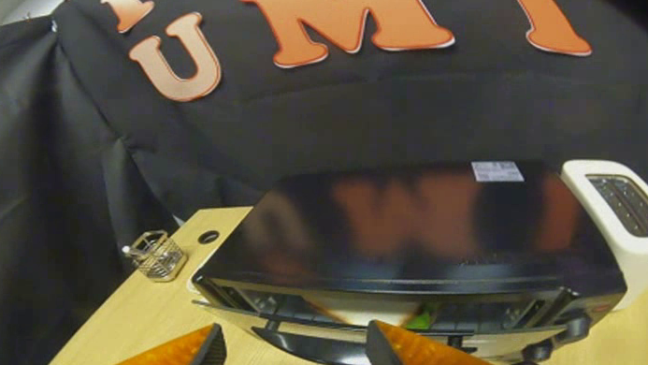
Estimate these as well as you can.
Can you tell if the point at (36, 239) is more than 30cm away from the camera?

Yes

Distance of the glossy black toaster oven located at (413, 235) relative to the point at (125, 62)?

Straight line: 92.6cm.

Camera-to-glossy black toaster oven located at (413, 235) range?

The depth is 23.9cm.

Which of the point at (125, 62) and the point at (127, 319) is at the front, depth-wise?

The point at (127, 319) is nearer the lens.

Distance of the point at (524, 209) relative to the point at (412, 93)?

It's about 39.1cm.

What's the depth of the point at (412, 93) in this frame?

Somewhere near 55.4cm.

